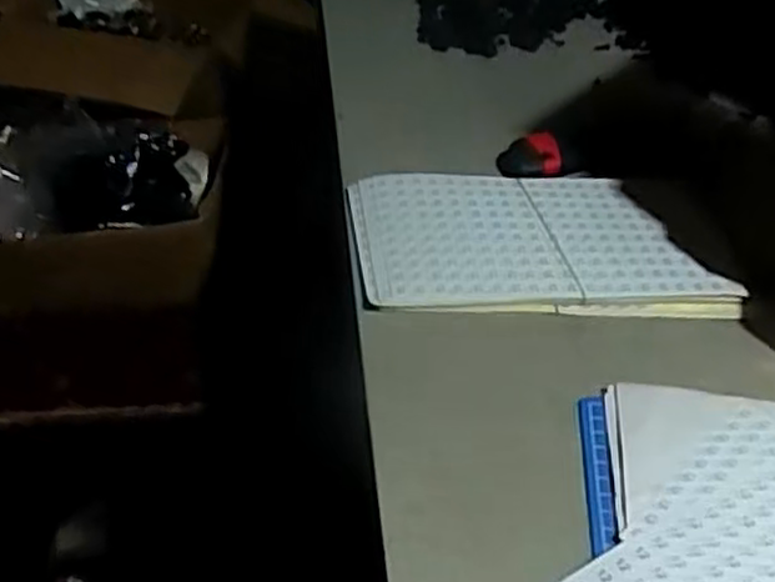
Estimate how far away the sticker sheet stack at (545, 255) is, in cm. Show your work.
Edge pixels: (359, 275), (744, 287)
True size ~ 25.1 cm
Size in pixels = sqrt((744 - 359)**2 + (287 - 275)**2) = 385 px
Focal length ~ 850 px
Distance from the camera = focal length * true size / size in pixels = 850 * 25.1 / 385 = 55.4 cm
